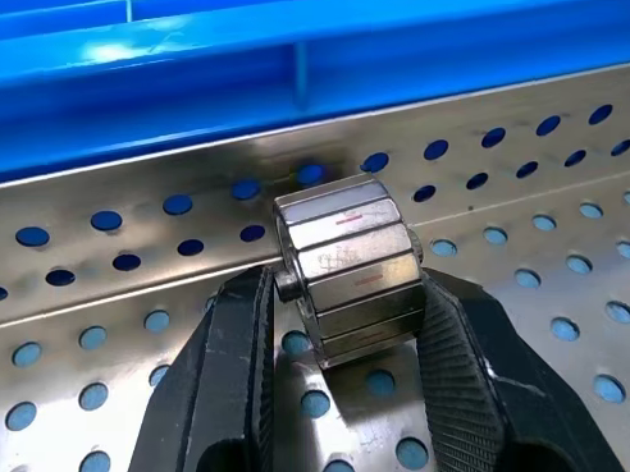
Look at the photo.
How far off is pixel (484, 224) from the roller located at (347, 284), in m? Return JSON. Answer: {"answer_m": 0.065}
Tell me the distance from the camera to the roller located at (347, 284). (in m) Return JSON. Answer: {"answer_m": 0.086}
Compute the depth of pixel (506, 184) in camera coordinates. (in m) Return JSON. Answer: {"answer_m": 0.135}
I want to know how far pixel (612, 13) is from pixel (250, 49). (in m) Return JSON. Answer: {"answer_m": 0.084}
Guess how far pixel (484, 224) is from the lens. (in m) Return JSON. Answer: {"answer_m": 0.137}
